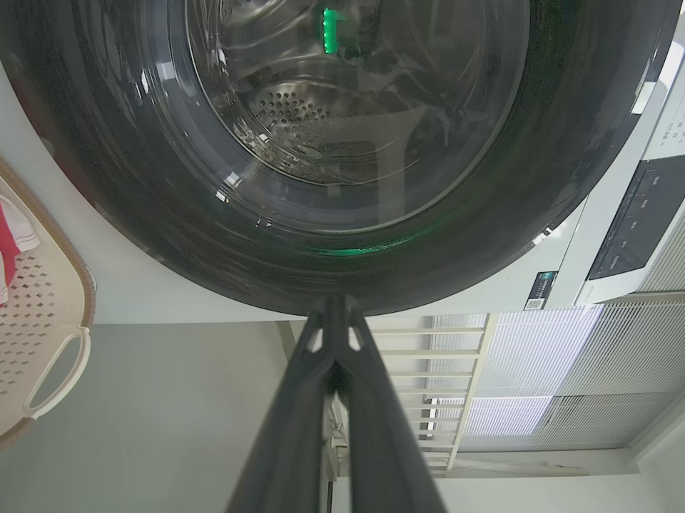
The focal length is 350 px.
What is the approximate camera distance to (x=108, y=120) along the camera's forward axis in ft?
0.909

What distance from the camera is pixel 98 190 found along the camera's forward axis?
30.5 cm

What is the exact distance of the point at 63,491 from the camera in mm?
508

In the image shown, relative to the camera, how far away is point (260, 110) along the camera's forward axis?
0.338 m

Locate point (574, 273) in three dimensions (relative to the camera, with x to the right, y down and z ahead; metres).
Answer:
(0.266, 0.019, 0.403)

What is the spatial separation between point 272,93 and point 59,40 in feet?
0.548

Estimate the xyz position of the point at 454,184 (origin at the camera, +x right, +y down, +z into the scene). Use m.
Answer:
(0.106, -0.068, 0.331)

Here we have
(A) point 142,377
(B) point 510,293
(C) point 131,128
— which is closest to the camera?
(C) point 131,128

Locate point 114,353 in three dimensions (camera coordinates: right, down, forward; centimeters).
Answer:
(-42.5, 18.3, 63.9)

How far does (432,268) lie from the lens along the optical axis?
0.352 m

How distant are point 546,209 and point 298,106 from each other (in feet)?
0.804

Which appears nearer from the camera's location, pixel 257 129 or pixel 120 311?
pixel 257 129

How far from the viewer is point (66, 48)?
0.239 m

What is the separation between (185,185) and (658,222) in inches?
19.06

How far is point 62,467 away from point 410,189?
65.3cm

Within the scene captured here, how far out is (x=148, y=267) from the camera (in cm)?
42.1

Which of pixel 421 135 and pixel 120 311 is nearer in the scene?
pixel 421 135

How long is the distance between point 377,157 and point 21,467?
61.9 centimetres

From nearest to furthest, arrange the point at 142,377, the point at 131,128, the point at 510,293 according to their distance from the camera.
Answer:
the point at 131,128, the point at 510,293, the point at 142,377

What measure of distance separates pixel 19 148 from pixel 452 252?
0.439 metres

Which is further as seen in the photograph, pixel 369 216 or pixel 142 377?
pixel 142 377

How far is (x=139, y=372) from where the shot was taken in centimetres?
70.9

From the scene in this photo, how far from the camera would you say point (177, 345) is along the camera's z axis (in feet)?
2.782
